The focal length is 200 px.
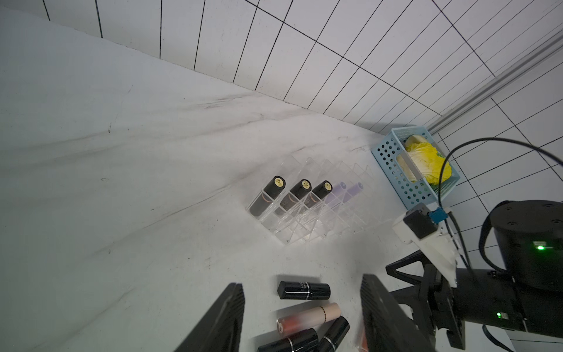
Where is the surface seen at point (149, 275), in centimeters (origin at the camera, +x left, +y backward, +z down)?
(14.7, -20.5, 9.5)

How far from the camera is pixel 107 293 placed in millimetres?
184

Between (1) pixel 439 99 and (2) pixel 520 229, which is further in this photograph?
(1) pixel 439 99

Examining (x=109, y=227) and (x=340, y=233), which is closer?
(x=109, y=227)

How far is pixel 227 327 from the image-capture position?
7.7 centimetres

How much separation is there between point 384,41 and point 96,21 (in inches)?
20.63

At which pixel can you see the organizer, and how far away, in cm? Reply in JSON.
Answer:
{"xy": [292, 234], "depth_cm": 31.5}

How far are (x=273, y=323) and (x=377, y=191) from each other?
1.244 feet

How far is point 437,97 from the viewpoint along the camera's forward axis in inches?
24.55

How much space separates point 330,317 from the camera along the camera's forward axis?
0.268 m

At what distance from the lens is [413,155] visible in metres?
0.560

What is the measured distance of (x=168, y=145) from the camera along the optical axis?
277mm

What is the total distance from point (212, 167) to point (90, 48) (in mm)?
233

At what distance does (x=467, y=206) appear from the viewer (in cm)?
66.0

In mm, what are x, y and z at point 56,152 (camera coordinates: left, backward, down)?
(251, -211, -25)

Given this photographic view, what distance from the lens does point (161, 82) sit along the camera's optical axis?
319mm

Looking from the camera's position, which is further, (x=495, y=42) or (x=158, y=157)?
(x=495, y=42)

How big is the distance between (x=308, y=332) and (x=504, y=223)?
0.238 metres
